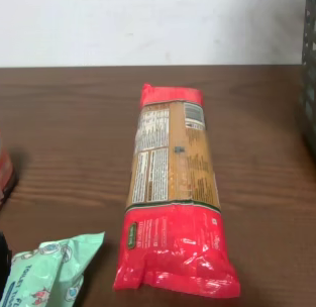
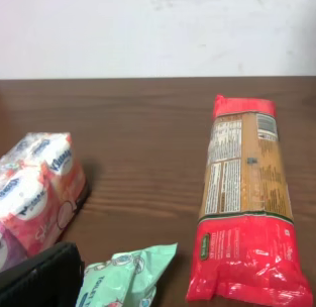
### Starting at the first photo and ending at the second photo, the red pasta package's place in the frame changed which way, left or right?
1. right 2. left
1

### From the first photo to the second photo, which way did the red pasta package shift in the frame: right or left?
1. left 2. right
2

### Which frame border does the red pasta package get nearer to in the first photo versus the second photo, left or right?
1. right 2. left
2

